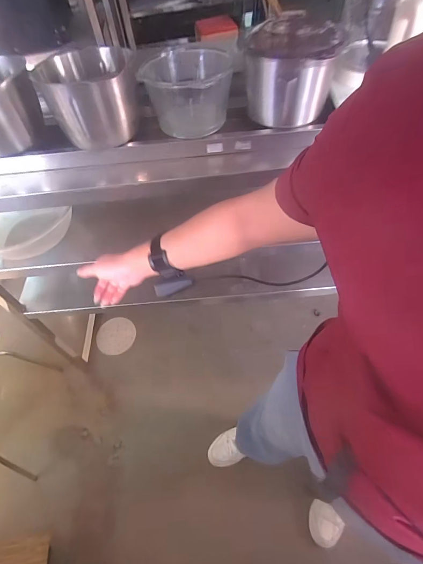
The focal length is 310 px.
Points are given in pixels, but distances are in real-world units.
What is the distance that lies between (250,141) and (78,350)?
1212 millimetres

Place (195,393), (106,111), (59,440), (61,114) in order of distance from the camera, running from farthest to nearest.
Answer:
(195,393), (59,440), (106,111), (61,114)

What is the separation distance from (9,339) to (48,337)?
14.3 centimetres

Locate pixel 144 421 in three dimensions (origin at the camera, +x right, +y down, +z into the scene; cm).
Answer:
(-30.7, 63.2, 143.2)

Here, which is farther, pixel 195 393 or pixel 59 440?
pixel 195 393

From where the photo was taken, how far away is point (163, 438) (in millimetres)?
1397

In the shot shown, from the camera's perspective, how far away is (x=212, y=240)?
0.492m

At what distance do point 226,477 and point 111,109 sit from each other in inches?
53.41

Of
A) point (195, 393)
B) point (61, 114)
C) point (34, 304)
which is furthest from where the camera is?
point (195, 393)

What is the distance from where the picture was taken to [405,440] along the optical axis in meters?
0.259

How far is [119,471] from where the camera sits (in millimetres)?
1287

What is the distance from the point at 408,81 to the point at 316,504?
1.400 m

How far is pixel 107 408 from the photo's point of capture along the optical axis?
4.729ft

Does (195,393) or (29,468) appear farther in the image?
(195,393)

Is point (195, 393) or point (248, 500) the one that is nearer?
point (248, 500)

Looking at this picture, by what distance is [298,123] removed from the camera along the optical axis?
0.627 metres

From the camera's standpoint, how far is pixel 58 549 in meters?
1.092

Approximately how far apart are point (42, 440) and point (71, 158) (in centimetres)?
119.8

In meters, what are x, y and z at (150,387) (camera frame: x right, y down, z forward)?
(-0.297, 0.504, 1.516)

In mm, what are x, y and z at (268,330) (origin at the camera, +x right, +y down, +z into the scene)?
(295, 253, 1673)

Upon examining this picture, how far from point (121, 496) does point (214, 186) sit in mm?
1246

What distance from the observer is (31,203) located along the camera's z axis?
637 millimetres

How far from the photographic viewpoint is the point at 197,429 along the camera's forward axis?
1432 millimetres
